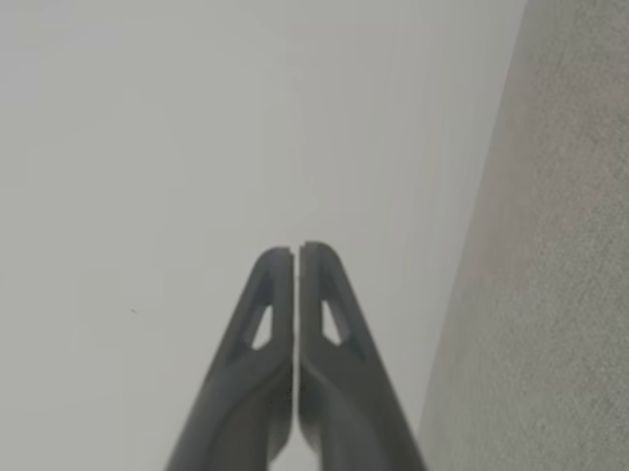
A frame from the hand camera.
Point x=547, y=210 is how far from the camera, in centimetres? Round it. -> Approximately 33 cm
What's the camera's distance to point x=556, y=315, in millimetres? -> Approximately 314 mm
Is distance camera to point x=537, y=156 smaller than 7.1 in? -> No
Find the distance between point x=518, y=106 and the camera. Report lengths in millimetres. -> Approximately 374 mm
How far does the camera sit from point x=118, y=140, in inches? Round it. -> Approximately 21 in
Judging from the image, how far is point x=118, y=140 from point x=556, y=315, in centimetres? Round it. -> Approximately 39 cm
